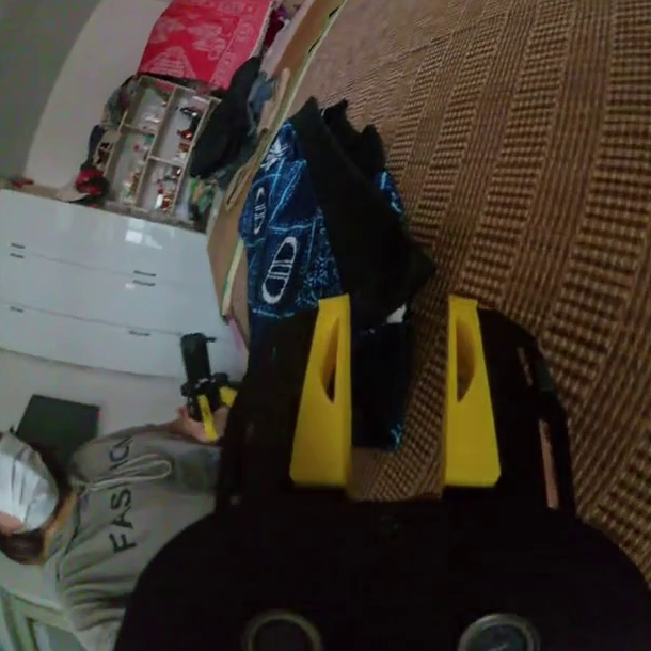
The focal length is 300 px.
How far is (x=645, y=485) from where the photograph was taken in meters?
0.065

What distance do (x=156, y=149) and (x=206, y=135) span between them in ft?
7.470

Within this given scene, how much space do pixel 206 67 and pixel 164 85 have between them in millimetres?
528

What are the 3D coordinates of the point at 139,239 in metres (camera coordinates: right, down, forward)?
(-1.655, -0.686, 2.381)

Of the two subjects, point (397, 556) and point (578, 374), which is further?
point (578, 374)

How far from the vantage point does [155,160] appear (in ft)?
8.280

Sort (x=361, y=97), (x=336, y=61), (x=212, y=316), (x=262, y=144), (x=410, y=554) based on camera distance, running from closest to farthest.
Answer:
(x=410, y=554)
(x=361, y=97)
(x=336, y=61)
(x=262, y=144)
(x=212, y=316)

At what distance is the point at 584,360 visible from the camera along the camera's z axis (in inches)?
3.88

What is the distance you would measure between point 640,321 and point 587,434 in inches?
2.15

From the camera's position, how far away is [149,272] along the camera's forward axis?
2.513 m

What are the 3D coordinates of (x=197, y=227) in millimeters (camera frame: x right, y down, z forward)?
(-1247, -884, 2732)

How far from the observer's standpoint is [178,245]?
2.567 metres

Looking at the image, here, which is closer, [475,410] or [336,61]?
[475,410]

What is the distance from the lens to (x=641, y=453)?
0.229 ft

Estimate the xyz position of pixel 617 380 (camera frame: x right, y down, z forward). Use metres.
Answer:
(0.116, 0.026, 0.084)

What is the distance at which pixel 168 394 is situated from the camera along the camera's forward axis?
8.843 feet

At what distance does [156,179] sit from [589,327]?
11.224 feet

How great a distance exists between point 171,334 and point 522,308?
3.070 m

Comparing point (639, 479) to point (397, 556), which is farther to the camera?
point (639, 479)

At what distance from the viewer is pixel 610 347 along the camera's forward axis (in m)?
0.088

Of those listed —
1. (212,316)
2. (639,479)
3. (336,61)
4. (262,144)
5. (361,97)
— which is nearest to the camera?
(639,479)

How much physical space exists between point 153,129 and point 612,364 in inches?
137.28

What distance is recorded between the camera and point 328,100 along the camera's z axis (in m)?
0.424
